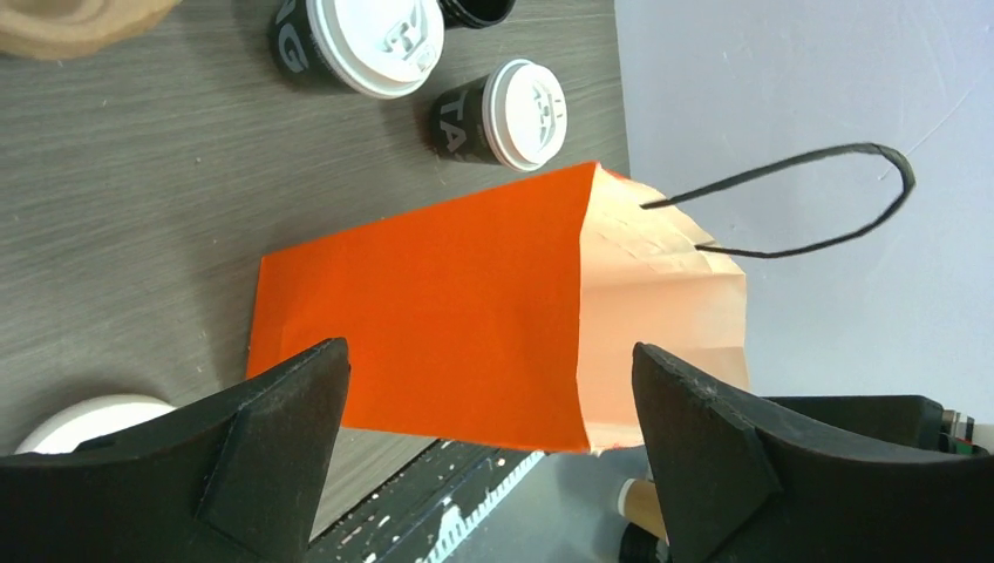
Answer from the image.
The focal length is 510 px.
Operator: sideways move needed to align with the white sip lid at [381, 35]? Round it.
Robot: 7 centimeters left
Operator: Is the fingertip distance to the orange paper bag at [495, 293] shorter than 3 centimeters? Write 1 for yes and 0 for no.
Robot: 0
Operator: Tool tip moves 50 centimeters along its heading. Still short of the white sip lid at [381, 35] afterwards? Write 1 for yes and 0 for no.
Robot: 0
